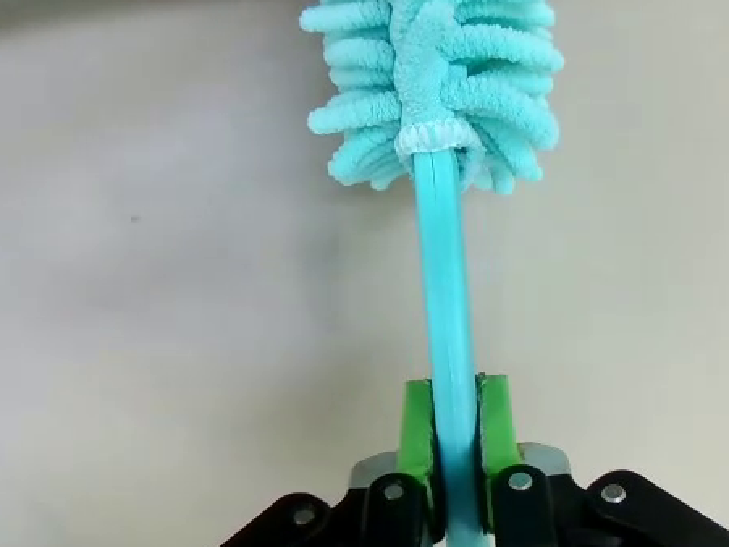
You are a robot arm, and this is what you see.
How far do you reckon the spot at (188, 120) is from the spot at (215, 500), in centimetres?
around 17.3 centimetres

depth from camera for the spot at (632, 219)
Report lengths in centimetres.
around 27.0 centimetres

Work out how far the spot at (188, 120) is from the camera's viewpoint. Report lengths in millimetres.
around 246 millimetres

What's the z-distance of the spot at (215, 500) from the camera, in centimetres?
around 25.5 centimetres

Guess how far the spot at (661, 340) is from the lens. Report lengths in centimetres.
around 27.5 centimetres

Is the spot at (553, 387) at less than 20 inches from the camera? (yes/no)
yes

